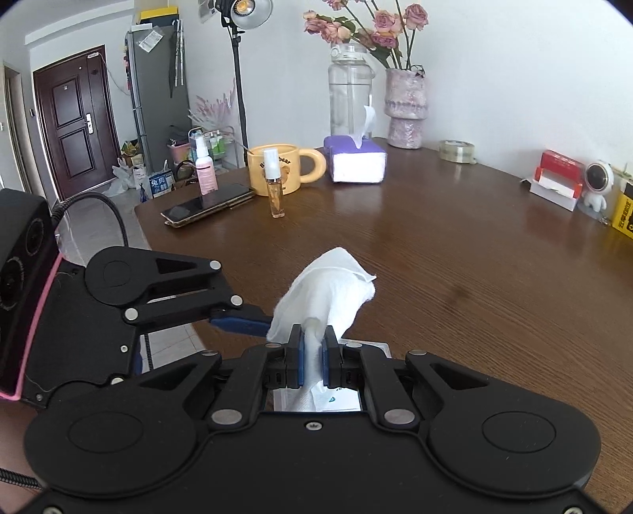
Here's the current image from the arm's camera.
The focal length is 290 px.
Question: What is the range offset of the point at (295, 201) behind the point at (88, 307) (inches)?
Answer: The point at (295, 201) is 14 inches farther back.

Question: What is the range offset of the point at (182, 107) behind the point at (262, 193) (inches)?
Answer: The point at (182, 107) is 69 inches farther back.

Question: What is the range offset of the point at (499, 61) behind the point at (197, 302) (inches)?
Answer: The point at (499, 61) is 13 inches farther back.

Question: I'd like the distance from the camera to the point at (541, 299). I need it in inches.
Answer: Its depth is about 10 inches.

